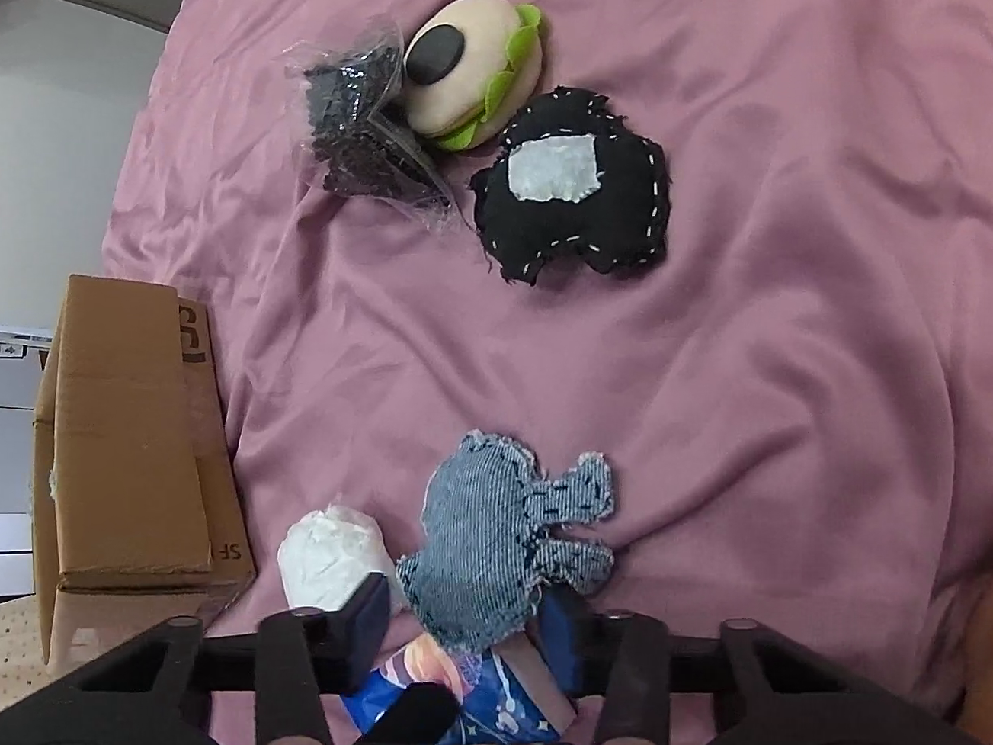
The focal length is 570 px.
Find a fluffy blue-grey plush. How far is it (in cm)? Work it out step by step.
Position in the image: (491, 511)
Edges: (489, 646), (526, 449)
Apparent size = √((526 - 489)² + (646 - 449)²) = 200 px
Actual size ≈ 5.5 cm
Distance from the camera = focal length · actual size / apparent size = 570 · 5.5 / 200 = 15.7 cm
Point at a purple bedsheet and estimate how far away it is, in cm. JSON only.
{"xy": [821, 407], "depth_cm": 11.3}
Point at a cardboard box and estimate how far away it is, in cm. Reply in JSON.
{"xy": [140, 538], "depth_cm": 21.6}
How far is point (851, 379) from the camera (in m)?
0.108
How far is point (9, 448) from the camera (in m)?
1.946
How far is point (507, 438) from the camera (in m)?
0.165
